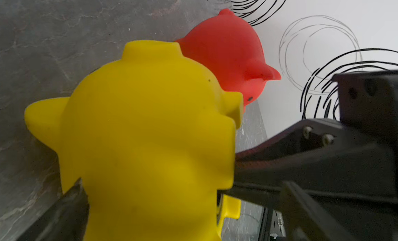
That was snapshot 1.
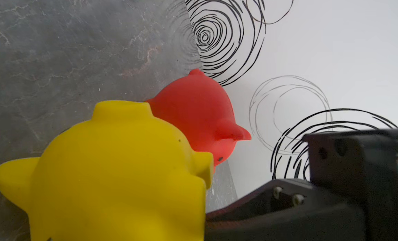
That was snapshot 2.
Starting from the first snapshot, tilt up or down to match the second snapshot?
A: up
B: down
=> A
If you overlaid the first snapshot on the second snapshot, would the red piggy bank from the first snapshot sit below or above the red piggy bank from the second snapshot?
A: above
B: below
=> A
